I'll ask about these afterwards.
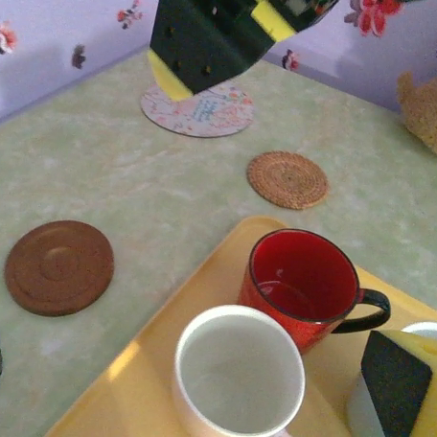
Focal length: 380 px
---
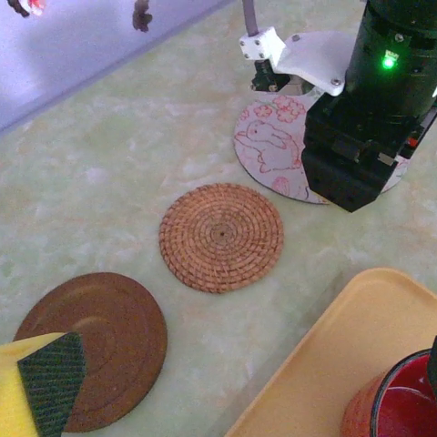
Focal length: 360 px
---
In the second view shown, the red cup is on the right.
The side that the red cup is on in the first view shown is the right.
